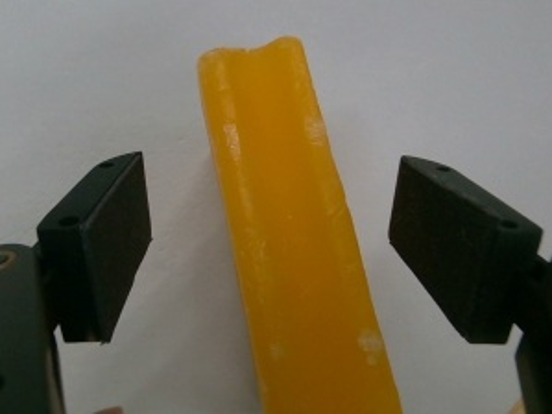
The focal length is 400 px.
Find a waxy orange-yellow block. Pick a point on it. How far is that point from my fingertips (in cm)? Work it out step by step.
Where the fingertips would meet: at (261, 175), depth ≈ 10.8 cm
Waxy orange-yellow block: at (318, 344), depth ≈ 8.8 cm
Ahead = object depth − fingertip depth = 8.8 − 10.8 = -2.0 cm
Right of the fingertips ≈ 1.2 cm
Down from the fingertips ≈ 3.8 cm
Straight-line distance = √(ahead² + right² + down²) = √((-2.0)² + 1.2² + 3.8²) = 4.5 cm
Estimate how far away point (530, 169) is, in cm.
17.1
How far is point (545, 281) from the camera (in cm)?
6.9
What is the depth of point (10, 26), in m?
0.18
